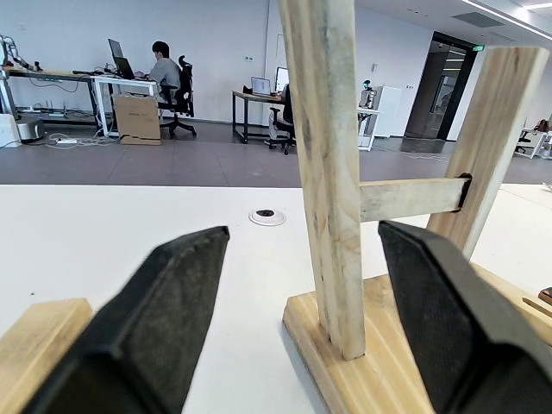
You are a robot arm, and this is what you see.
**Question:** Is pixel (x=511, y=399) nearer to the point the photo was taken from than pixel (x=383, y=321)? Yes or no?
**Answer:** yes

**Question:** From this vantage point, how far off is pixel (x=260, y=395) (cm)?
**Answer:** 18.2 centimetres

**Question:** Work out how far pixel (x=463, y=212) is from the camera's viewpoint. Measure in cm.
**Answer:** 19.8 centimetres

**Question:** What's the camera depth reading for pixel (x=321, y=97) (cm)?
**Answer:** 11.9 centimetres

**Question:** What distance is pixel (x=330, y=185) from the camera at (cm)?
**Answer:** 13.2 centimetres

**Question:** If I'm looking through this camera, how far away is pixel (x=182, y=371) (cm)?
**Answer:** 6.6 centimetres

